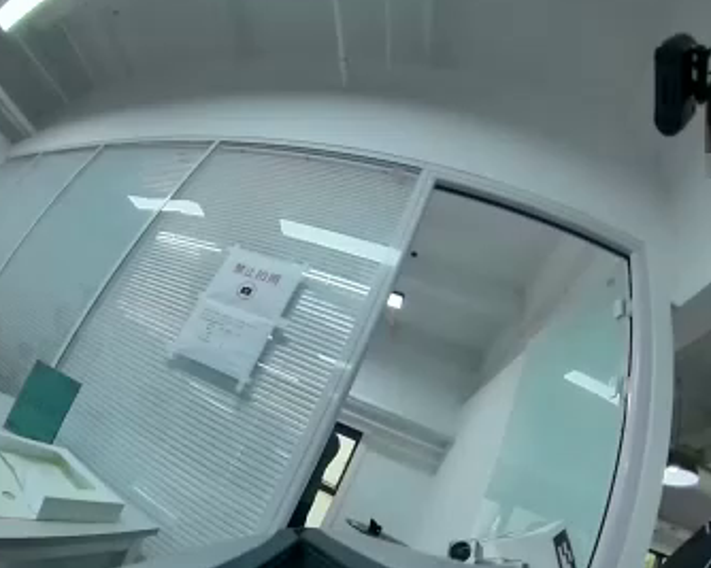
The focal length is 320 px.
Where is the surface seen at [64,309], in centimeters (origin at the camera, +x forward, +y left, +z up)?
(110.9, 127.8, -3.6)

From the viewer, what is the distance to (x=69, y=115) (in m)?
2.48

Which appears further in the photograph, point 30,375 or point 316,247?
point 316,247

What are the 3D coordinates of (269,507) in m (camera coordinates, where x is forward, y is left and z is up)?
(0.689, 0.219, -0.584)

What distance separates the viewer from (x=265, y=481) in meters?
0.73

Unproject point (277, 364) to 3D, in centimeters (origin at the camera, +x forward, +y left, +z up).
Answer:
(92.9, 23.3, -23.9)

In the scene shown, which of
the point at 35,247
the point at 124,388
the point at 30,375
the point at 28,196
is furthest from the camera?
the point at 28,196

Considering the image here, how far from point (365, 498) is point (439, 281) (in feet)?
8.65

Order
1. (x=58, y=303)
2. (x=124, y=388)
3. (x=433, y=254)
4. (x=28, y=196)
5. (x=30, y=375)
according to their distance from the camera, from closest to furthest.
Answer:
(x=30, y=375) < (x=124, y=388) < (x=58, y=303) < (x=28, y=196) < (x=433, y=254)

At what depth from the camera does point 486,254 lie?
3.13m

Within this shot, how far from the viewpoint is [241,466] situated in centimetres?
75.5

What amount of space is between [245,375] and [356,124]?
1.33m

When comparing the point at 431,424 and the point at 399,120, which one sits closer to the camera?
the point at 399,120

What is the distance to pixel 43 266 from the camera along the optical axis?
1286 millimetres

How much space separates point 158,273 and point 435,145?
1.32 m

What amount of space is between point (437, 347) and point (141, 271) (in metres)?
3.60

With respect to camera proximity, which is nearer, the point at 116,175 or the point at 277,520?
the point at 277,520

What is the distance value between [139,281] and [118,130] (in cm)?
162.1

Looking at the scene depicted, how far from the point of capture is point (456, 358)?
3995 millimetres

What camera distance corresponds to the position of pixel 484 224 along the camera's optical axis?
9.563 ft

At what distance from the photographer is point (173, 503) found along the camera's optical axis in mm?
684

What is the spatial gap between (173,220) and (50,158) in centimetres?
202.1

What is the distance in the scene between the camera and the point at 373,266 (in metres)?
1.13
